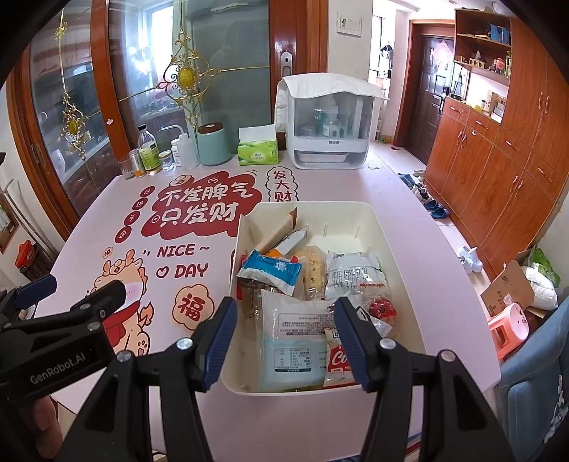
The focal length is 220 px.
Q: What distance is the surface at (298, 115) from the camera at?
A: 52.3 cm
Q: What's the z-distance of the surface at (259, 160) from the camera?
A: 66.4 cm
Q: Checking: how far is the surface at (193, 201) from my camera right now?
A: 55.2 cm
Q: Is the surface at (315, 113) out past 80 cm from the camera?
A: no
